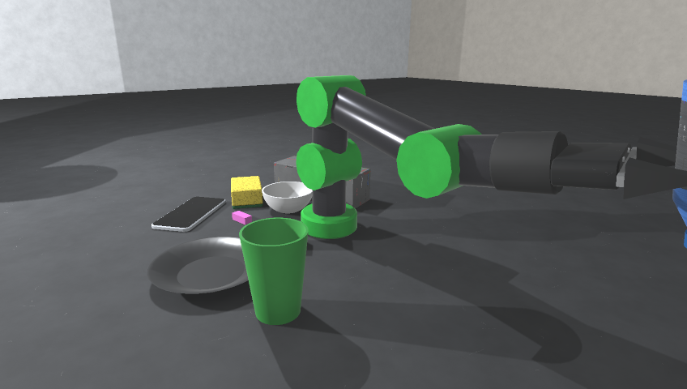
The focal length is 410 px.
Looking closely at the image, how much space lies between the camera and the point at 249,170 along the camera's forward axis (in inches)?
43.70

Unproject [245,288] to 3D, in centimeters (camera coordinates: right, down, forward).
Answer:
(-13.7, 13.0, 56.9)

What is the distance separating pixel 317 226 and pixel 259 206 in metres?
0.201

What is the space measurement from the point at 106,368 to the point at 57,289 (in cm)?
20.4

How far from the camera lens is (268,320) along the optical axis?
0.492 m

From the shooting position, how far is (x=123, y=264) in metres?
0.626

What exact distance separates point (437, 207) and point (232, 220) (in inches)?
16.47

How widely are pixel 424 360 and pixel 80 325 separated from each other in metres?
0.404

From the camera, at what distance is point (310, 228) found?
71.7 cm

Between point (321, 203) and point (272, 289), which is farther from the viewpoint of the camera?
point (321, 203)

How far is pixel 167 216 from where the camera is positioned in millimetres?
782

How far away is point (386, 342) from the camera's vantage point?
1.531 feet

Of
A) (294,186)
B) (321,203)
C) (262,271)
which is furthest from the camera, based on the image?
(294,186)

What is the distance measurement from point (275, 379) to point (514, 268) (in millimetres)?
401

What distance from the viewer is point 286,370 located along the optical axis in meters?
0.424

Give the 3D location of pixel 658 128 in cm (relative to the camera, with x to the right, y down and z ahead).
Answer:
(137.6, -28.9, 178.9)

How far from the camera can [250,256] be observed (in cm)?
45.9

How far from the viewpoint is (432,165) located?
47.4 cm

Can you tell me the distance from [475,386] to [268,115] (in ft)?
5.826

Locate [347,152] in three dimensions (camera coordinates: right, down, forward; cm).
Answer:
(0.8, -7.1, 70.0)

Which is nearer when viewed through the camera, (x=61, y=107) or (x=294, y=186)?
(x=294, y=186)

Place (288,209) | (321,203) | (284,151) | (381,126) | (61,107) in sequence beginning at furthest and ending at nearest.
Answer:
(61,107) > (284,151) > (288,209) > (321,203) > (381,126)

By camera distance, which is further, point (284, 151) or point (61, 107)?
point (61, 107)
